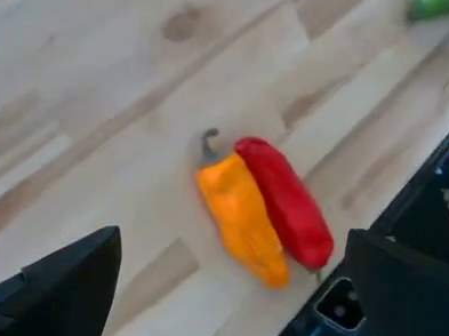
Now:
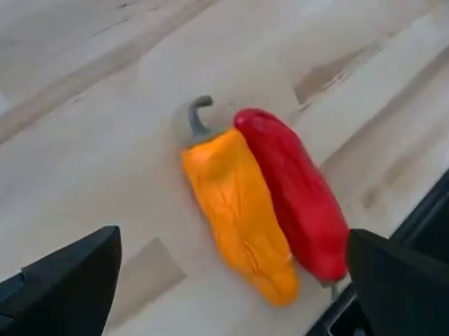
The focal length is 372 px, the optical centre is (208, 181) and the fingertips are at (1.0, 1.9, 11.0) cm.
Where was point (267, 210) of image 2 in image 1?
[262, 214]
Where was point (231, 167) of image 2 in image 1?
[234, 182]
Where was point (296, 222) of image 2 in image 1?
[285, 222]
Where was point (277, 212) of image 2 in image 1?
[269, 215]
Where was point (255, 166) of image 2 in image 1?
[252, 180]
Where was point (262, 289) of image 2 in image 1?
[260, 276]
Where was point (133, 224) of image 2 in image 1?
[160, 227]
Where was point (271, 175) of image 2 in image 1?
[264, 187]
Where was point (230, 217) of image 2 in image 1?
[234, 220]
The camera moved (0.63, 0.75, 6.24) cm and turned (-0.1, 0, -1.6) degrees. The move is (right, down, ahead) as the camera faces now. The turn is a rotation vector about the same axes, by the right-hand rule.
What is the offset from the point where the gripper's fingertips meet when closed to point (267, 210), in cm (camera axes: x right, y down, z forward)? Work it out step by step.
Match in image 1: (262, 214)
Lens distortion: small
Corrected for the turn = (262, 214) rotated by (0.1, 0, 1.6) degrees = (261, 215)
Disparity in x = 261 - 267 = -6 px, too small to triangulate
Depth by eye: about 19.8 cm
Right of the camera = (x - centre x) * depth / focal length = (267 - 208) * 19.8 / 372 = 3.1 cm
Down from the camera = (y - centre y) * depth / focal length = (210 - 181) * 19.8 / 372 = 1.5 cm
From the fingertips = (right, down, depth) - fingertips = (3.1, 1.5, 19.8) - (1.0, 1.9, 11.0) = (2.1, -0.4, 8.8) cm
Would the fingertips close on that exact spot? no
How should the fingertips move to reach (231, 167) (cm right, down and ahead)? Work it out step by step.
Match in image 1: (234, 182)
Lens distortion: small
Corrected for the turn = (234, 182) rotated by (0.1, 0, 1.6) degrees = (234, 182)
Disparity in y = 182 - 167 = 15 px
Pixels from centre = 182 - 181 = 1 px
Depth = (focal length * move down - pixels from centre * move ahead) / disparity = (372 * 0.75 - 1 * 6.24) / 15 = (279 - 6.24) / 15 = 272.76 / 15 = 18.2 cm
Right of the camera = (x - centre x) * depth / focal length = (231 - 208) * 18.2 / 372 = 1.1 cm
Down from the camera = (y - centre y) * depth / focal length = (167 - 181) * 18.2 / 372 = -0.7 cm
From the fingertips = (right, down, depth) - fingertips = (1.1, -0.7, 18.2) - (1.0, 1.9, 11.0) = (0.1, -2.6, 7.2) cm
Would the fingertips close on that exact spot? no
